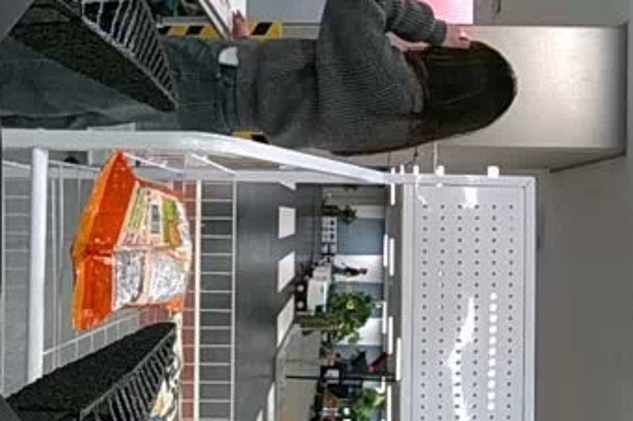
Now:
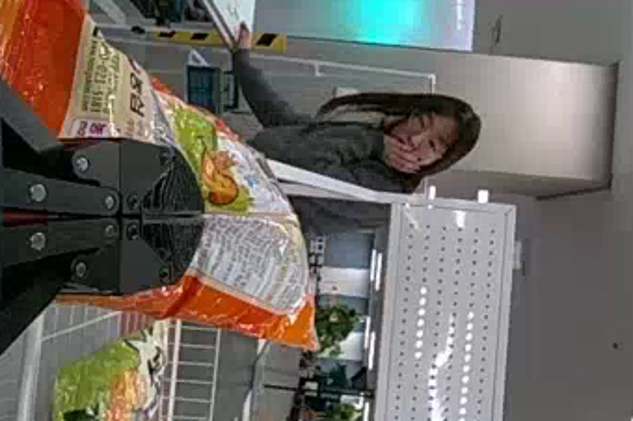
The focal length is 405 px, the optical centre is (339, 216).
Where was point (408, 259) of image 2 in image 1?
[424, 242]
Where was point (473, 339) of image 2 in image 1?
[498, 321]
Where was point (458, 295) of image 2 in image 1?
[479, 275]
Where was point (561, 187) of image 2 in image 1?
[574, 157]
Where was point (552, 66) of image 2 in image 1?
[556, 32]
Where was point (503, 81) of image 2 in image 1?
[507, 52]
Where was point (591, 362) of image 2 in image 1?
[615, 333]
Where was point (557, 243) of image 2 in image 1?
[573, 215]
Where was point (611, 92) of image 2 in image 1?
[621, 54]
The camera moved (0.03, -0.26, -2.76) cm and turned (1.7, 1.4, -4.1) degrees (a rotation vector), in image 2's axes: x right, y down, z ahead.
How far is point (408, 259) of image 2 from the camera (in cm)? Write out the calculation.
In image 1: (424, 242)
Lens distortion: small
Corrected for the turn = (424, 242) rotated by (-1.7, -1.4, 4.1) degrees = (411, 260)
Parallax in x = 411 - 408 = 3 px, too small to triangulate
Depth by eye ~ 61.2 cm
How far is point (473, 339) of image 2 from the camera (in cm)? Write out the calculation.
In image 1: (498, 321)
Lens distortion: small
Corrected for the turn = (498, 321) rotated by (-1.7, -1.4, 4.1) degrees = (480, 344)
Parallax in x = 480 - 473 = 7 px, too small to triangulate
Depth by eye ~ 62.0 cm
